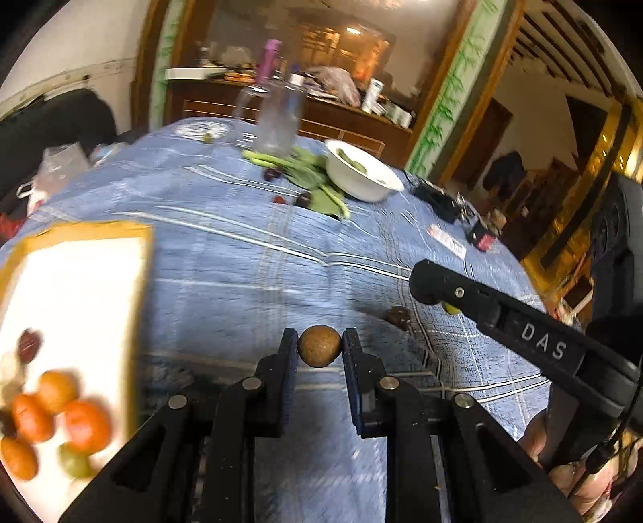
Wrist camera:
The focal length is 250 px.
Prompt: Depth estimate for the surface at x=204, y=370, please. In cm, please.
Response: 15.0cm.

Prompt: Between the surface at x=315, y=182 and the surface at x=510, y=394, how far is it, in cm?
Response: 41.0cm.

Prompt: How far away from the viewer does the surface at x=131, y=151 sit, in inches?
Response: 12.4in.

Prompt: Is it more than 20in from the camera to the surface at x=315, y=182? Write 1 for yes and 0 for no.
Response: 0

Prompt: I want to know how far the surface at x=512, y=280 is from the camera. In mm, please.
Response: 386mm.

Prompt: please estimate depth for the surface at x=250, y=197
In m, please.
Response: 0.314m.

